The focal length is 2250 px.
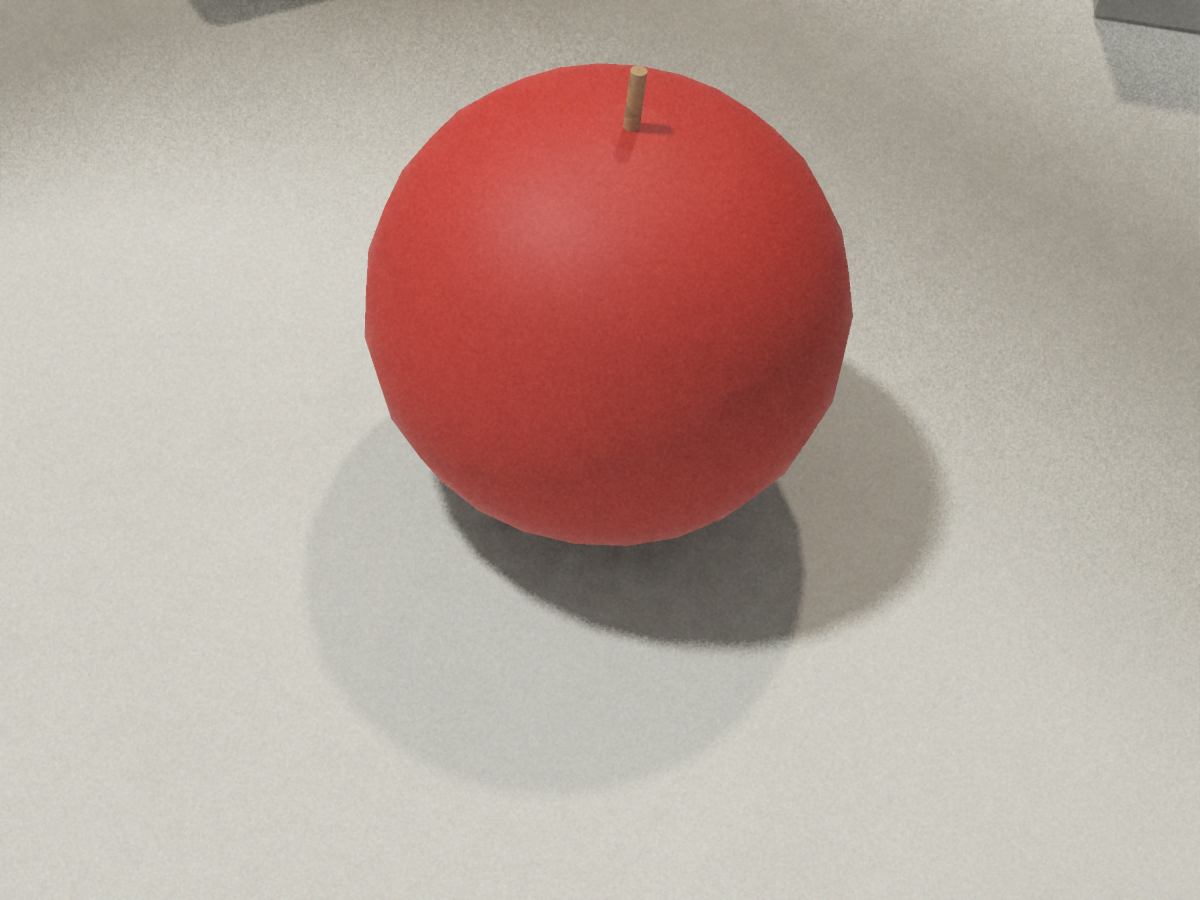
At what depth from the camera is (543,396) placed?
1.071 ft

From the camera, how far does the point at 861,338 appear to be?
415 mm

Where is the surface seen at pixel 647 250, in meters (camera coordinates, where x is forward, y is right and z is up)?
(0.324, 0.007, 0.029)

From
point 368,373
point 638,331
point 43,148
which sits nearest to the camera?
point 638,331

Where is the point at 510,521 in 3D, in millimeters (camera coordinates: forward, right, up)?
(352, -14, -11)

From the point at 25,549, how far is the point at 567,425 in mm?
95

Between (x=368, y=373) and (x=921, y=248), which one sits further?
(x=921, y=248)

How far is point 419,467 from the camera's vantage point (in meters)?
0.381

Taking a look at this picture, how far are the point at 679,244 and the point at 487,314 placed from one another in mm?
30

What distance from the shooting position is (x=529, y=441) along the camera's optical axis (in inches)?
13.01

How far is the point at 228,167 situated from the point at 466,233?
0.116 metres

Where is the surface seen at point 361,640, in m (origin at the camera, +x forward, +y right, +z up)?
(0.354, -0.037, -0.030)

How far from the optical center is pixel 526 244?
0.325 metres

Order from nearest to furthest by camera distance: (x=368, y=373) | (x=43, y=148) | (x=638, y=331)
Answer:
1. (x=638, y=331)
2. (x=368, y=373)
3. (x=43, y=148)

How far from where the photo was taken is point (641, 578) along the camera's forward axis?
1.208 feet

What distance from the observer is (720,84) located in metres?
0.465

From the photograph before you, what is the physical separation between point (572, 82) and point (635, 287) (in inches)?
1.60

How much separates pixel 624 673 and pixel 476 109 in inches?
3.57

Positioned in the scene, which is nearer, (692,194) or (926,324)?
(692,194)

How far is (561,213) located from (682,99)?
0.105 feet

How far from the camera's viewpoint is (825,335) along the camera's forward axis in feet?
1.119

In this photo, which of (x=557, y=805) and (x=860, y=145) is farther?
(x=860, y=145)

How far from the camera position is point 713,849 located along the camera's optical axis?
0.333m
